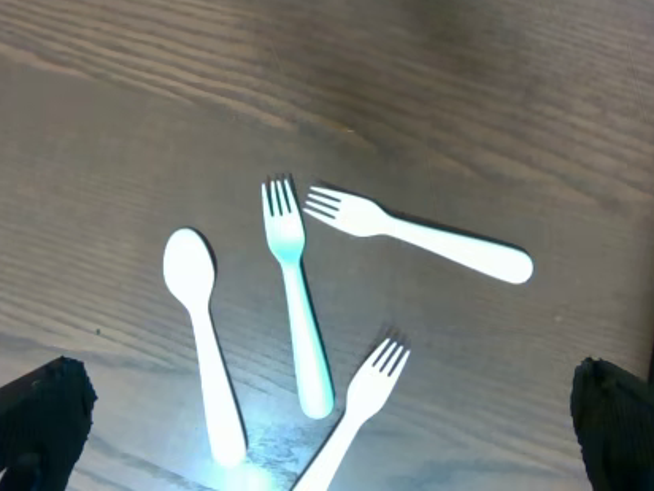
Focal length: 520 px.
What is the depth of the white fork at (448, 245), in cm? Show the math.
True size ≈ 16.1 cm
Edge pixels: (308, 200), (531, 273)
Size in pixels = √((531 - 308)² + (273 - 200)²) = 235 px
Depth = focal length × true size / size in pixels = 520 × 16.1 / 235 = 35.6 cm
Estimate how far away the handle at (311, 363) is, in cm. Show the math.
True size ≈ 10.4 cm
Edge pixels: (296, 263), (320, 419)
Size in pixels = √((320 - 296)² + (419 - 263)²) = 158 px
Depth = focal length × true size / size in pixels = 520 × 10.4 / 158 = 34.2 cm
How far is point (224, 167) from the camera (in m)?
0.368
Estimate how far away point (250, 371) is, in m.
0.348
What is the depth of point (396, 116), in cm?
37.1
